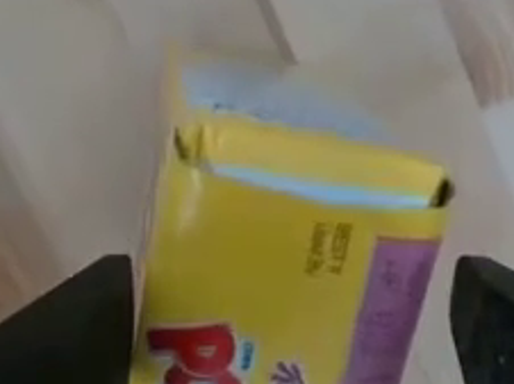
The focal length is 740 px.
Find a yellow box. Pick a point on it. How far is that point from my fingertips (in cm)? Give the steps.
Where the fingertips would meet: at (293, 287), depth ≈ 10.9 cm
Yellow box: at (296, 216), depth ≈ 9.2 cm
Forward = object depth - fingertip depth = 9.2 - 10.9 = -1.7 cm
Right of the fingertips ≈ -0.1 cm
Down from the fingertips ≈ -1.2 cm
Total distance = sqrt(forward^2 + right^2 + down^2) = sqrt((-1.7)^2 + (-0.1)^2 + (-1.2)^2) = 2.1 cm
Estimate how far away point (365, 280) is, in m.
0.09
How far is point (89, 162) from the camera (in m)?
0.23
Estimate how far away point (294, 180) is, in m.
0.09
